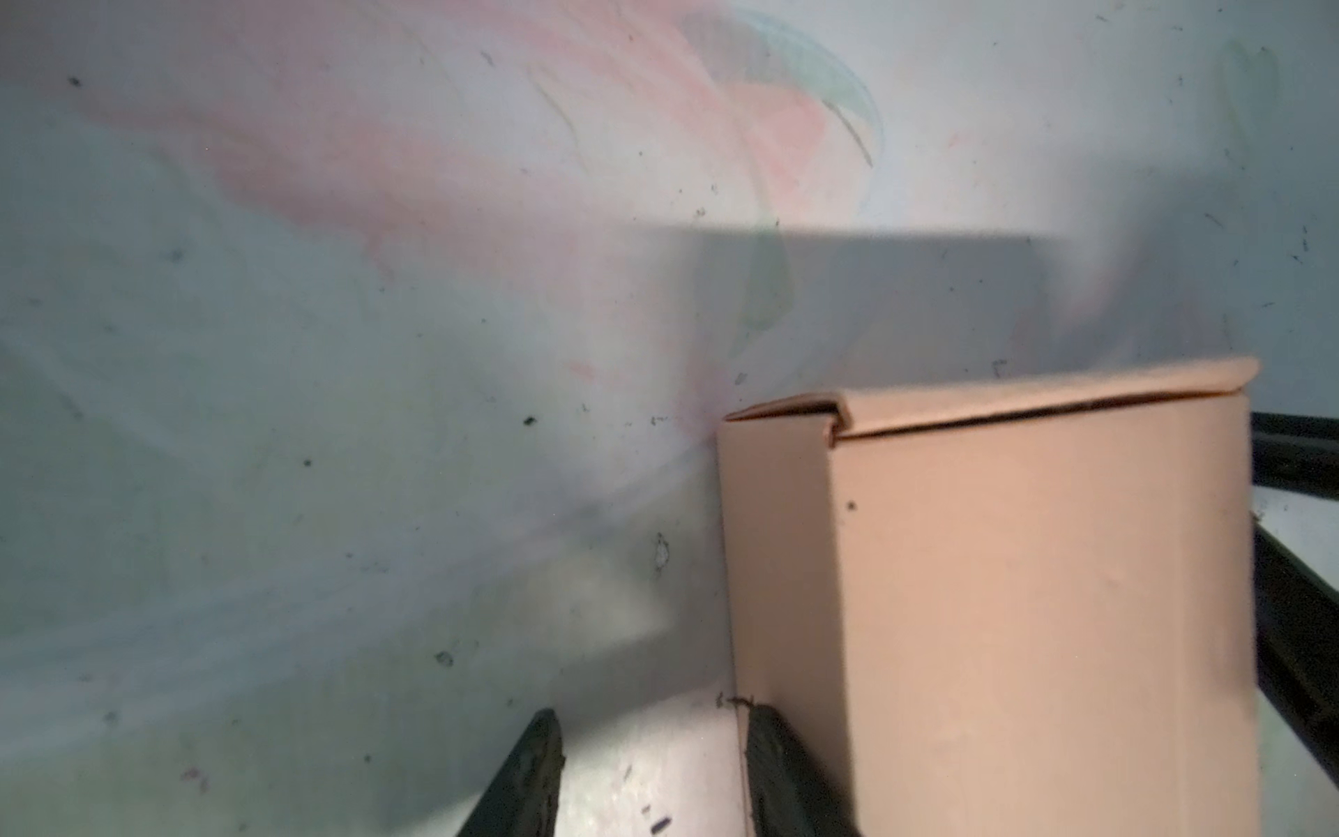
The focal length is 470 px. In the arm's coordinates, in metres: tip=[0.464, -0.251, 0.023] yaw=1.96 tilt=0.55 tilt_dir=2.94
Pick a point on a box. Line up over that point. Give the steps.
Box: at (987, 547)
Where the gripper would land: (631, 703)
Gap right in the picture ≈ 0.052 m
Gap up in the picture ≈ 0.036 m
Picture right, in the arm's axes = (cos(yaw), sin(yaw)) = (cos(1.96), sin(1.96)) = (-0.379, 0.925)
Picture up, in the arm's axes = (-sin(yaw), cos(yaw)) = (-0.925, -0.379)
Move = gap right × picture right + gap up × picture up = 0.052 × (-0.379, 0.925) + 0.036 × (-0.925, -0.379) = (-0.053, 0.034) m
Goal = tip + move = (0.464, -0.251) + (-0.053, 0.034) = (0.411, -0.217) m
Distance to move = √((-0.053)² + 0.034²) = 0.063 m
Lined up before the move (within 0.02 m)? 0.063 ≥ 0.02, so no
